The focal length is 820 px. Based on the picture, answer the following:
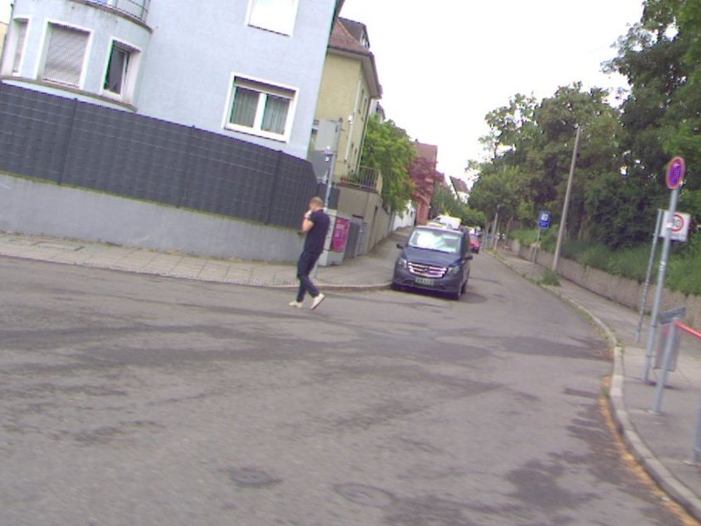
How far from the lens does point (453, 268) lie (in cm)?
2217

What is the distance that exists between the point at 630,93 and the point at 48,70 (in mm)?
22611

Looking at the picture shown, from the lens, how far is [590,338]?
18.1 meters

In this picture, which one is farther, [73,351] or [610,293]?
[610,293]

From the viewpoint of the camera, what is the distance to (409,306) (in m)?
18.3

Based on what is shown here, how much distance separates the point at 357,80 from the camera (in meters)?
38.8

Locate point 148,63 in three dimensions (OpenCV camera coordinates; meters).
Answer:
(-5.29, -5.24, 23.91)

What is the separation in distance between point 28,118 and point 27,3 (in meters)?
5.66

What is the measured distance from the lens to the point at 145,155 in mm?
19705

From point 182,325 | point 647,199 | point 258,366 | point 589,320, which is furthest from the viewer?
point 647,199

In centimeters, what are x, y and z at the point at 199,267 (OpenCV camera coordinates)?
(-307, 9, 1859)

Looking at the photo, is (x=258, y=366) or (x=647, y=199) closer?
(x=258, y=366)

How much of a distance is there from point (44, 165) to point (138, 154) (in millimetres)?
1890

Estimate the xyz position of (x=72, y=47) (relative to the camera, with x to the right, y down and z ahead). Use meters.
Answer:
(-6.89, -5.32, 22.86)

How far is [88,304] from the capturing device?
11.0 metres

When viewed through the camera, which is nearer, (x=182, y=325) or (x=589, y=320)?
(x=182, y=325)

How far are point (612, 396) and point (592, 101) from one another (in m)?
43.8

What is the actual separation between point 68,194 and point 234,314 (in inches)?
349

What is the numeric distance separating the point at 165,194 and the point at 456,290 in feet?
25.0

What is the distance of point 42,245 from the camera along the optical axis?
60.0ft

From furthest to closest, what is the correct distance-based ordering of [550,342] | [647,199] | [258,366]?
[647,199] > [550,342] > [258,366]

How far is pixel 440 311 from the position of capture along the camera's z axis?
18620 millimetres

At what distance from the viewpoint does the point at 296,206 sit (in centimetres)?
2210
